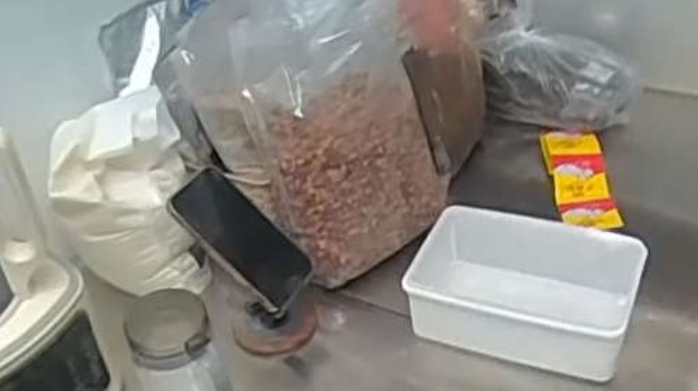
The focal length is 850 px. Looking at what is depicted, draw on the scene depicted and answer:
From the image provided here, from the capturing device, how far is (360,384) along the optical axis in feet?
2.946

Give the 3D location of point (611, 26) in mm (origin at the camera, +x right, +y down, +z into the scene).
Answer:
(401, -259, 1318)

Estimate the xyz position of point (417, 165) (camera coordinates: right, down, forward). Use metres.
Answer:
(0.078, -0.035, 0.984)

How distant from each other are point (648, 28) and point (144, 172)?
79.2 centimetres

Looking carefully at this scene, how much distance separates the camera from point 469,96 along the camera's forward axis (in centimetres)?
111.2

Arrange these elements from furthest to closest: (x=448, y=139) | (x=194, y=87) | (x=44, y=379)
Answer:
1. (x=448, y=139)
2. (x=194, y=87)
3. (x=44, y=379)

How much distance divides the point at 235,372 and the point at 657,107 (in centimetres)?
67.1

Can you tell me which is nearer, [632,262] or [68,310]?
[68,310]

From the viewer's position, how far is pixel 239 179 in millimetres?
1023

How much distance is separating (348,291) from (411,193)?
0.134 metres

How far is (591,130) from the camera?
114.9 centimetres

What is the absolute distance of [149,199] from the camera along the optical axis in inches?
38.32

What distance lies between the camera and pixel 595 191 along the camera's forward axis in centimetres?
107.9

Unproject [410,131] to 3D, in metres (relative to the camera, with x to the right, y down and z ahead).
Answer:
(0.070, -0.073, 0.979)

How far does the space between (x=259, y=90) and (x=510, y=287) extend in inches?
13.43

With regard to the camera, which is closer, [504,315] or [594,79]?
[504,315]

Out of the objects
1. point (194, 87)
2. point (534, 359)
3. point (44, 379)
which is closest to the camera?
point (44, 379)

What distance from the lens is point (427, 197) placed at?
3.309 feet

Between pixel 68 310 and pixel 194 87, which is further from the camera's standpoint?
pixel 194 87

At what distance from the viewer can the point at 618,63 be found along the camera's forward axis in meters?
1.211

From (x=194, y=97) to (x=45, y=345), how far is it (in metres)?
0.341

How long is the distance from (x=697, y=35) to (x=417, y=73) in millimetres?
464

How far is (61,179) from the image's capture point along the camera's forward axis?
2.981 ft
